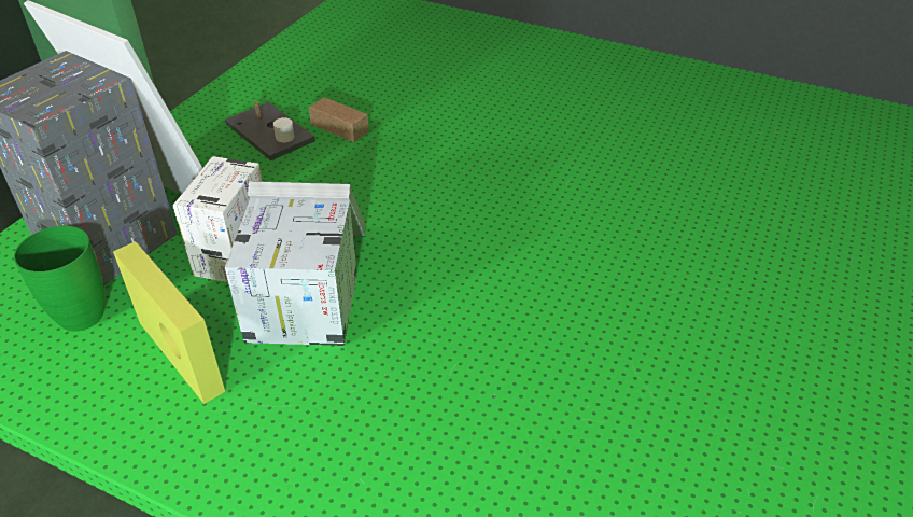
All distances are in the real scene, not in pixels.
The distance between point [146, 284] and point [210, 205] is 11.7 cm.
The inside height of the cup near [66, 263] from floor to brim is 8.8 cm.
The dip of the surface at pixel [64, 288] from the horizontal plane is 88 degrees.
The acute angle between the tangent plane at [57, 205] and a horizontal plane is 90 degrees.
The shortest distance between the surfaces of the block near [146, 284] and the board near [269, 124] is 27.7 cm.
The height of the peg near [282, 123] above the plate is 2.2 cm.
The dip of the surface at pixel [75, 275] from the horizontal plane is 89 degrees.
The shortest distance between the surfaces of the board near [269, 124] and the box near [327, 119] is 1.8 cm.
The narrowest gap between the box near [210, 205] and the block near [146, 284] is 5.9 cm.
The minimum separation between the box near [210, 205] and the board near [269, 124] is 13.3 cm.
